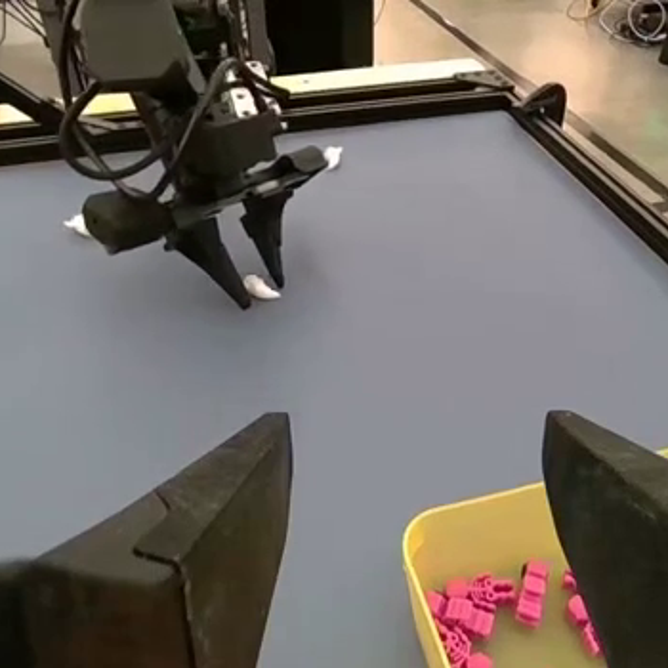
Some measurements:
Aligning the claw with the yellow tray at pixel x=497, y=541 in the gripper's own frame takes 5.5 centimeters right and 13.9 centimeters down.
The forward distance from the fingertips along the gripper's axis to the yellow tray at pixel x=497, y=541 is 15.0 centimeters.
